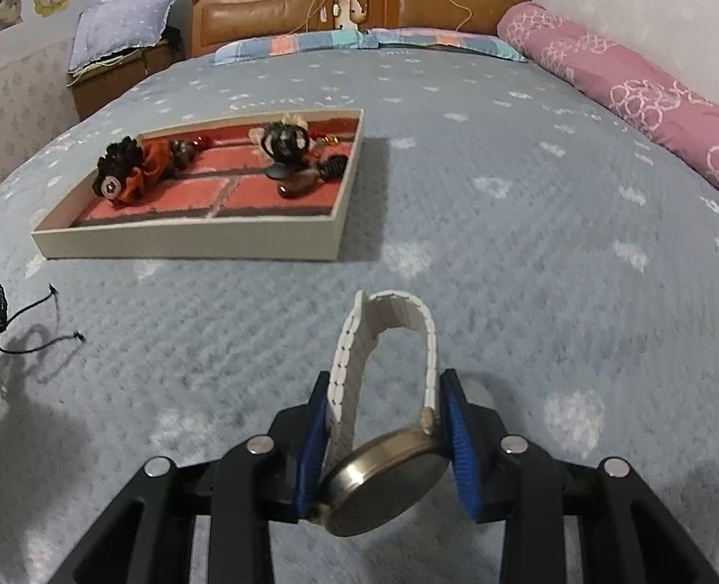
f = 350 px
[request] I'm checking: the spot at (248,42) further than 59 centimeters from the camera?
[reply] Yes.
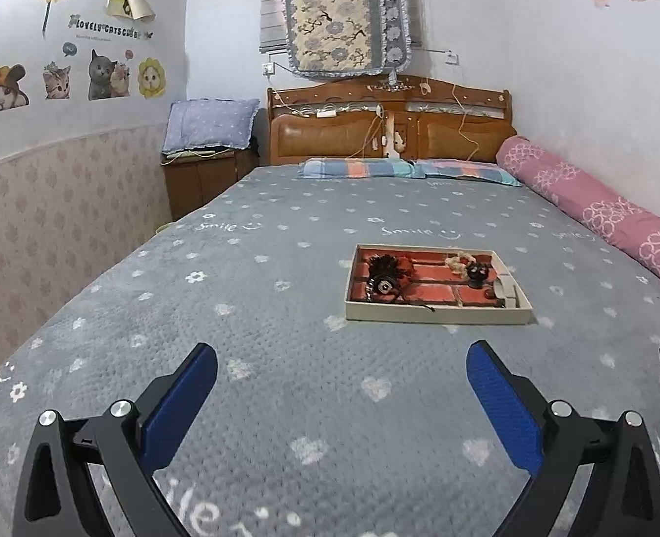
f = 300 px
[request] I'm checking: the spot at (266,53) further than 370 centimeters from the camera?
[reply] No.
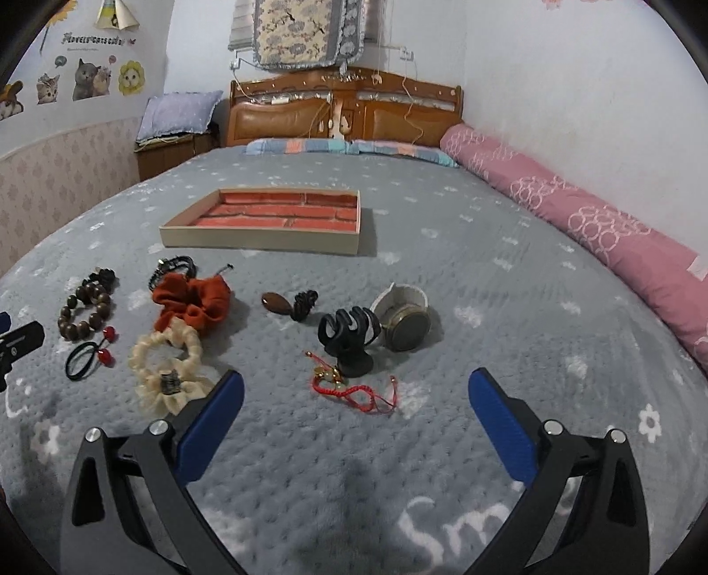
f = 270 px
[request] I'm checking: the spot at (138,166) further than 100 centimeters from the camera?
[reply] Yes.
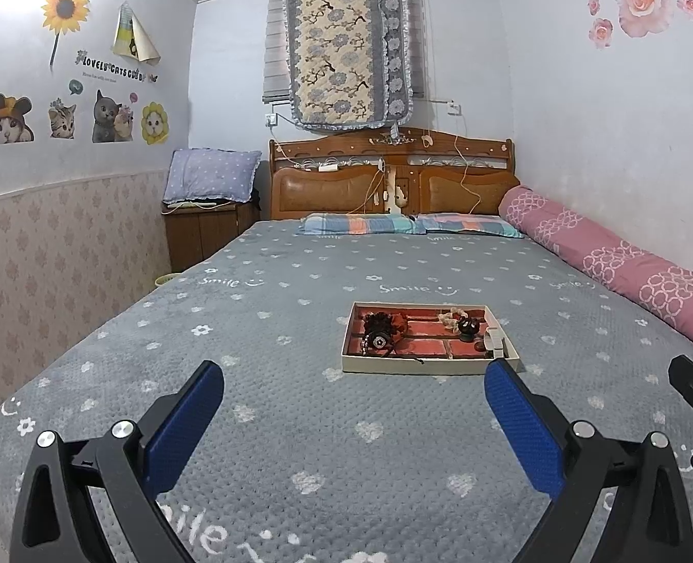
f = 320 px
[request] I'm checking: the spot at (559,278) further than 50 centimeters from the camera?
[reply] Yes.
